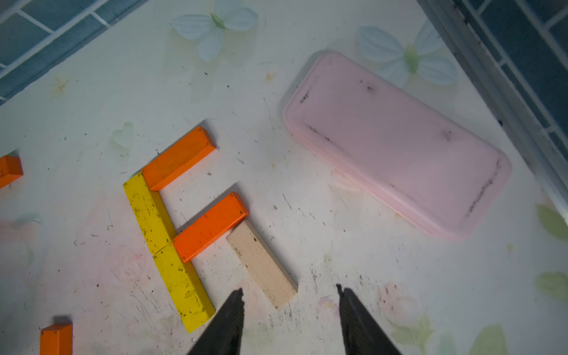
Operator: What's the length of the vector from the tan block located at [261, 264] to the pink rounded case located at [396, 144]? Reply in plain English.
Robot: About 17.2 centimeters apart.
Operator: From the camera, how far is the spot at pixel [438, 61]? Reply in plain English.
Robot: About 21.2 centimeters from the camera.
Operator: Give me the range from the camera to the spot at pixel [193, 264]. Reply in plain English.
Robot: The spot at pixel [193, 264] sits about 23.9 centimeters away.
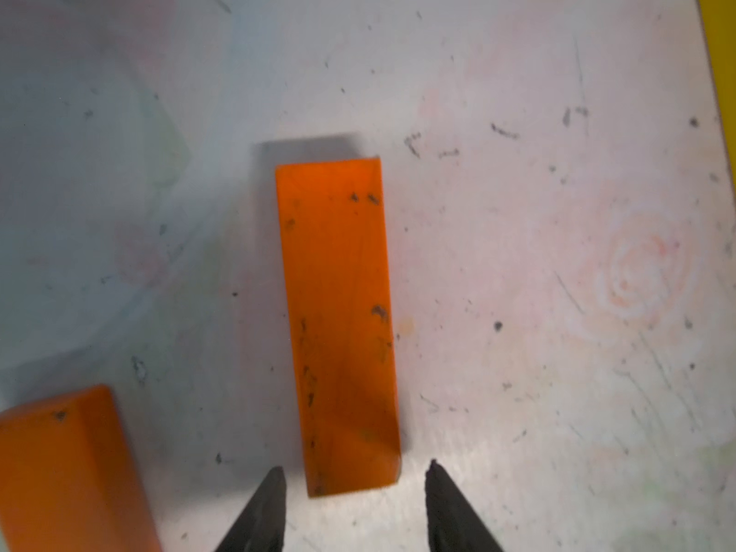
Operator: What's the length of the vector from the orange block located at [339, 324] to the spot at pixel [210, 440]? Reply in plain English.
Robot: About 5.6 centimeters apart.
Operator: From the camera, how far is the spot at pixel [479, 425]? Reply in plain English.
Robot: About 10.5 centimeters from the camera.
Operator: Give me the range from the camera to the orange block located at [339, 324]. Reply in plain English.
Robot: The orange block located at [339, 324] sits about 8.0 centimeters away.
